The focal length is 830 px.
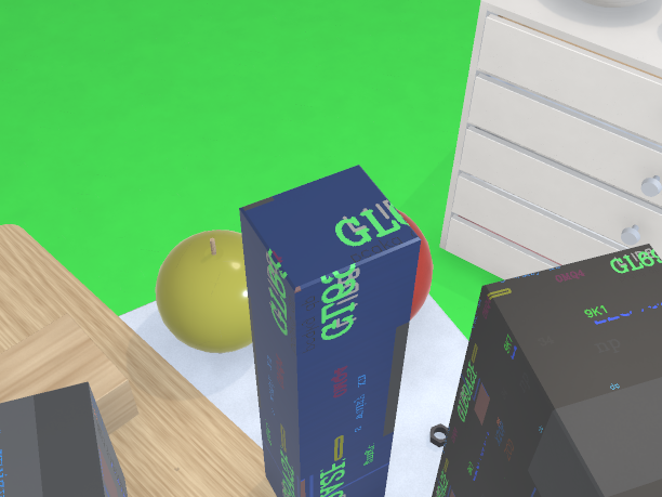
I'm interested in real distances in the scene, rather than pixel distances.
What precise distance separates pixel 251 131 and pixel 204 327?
135.0 centimetres

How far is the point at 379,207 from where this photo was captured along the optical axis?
264 millimetres

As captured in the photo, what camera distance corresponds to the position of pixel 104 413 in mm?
404

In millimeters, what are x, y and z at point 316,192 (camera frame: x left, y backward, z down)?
(5, -268, -18)

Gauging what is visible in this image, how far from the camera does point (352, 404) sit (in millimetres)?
309

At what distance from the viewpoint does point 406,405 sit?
43.1cm

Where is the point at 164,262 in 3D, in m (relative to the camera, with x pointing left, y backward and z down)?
(0.085, -0.430, 0.007)

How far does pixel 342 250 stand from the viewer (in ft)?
0.826

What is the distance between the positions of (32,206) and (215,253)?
1265 mm

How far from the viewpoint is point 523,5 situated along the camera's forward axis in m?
1.135

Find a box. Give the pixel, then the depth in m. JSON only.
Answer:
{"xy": [328, 341], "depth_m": 0.270}

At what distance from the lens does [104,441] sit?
0.347m

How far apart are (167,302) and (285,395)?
137 millimetres

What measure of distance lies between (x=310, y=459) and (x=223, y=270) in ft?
0.406

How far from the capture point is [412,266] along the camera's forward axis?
0.265 meters
